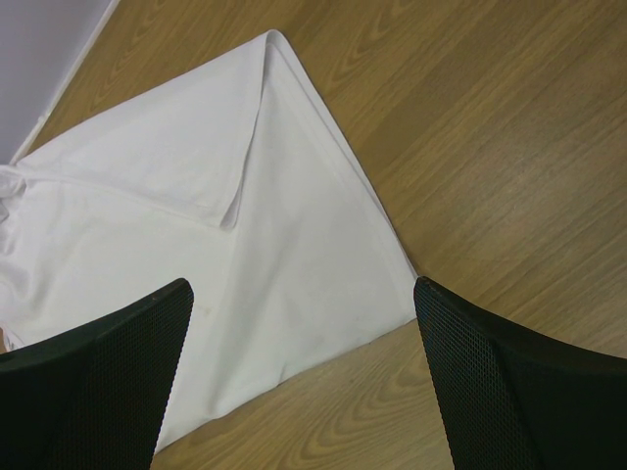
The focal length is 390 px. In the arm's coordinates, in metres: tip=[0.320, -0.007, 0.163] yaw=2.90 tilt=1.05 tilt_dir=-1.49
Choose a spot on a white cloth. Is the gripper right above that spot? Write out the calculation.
White cloth: at (220, 180)
Where the gripper would land: (405, 280)
Offset right in the picture ≈ -0.171 m
Offset up in the picture ≈ 0.093 m
Picture right, in the arm's axes = (cos(yaw), sin(yaw)) = (cos(2.90), sin(2.90)) = (-0.971, 0.239)
Picture up, in the arm's axes = (-sin(yaw), cos(yaw)) = (-0.239, -0.971)
Move = offset right × picture right + offset up × picture up = -0.171 × (-0.971, 0.239) + 0.093 × (-0.239, -0.971) = (0.144, -0.131) m
Target = tip + move = (0.320, -0.007) + (0.144, -0.131) = (0.464, -0.138) m
Length of the move = √(0.144² + (-0.131)²) = 0.195 m
Lined up (within 0.02 m)? 0.195 ≥ 0.02, so no
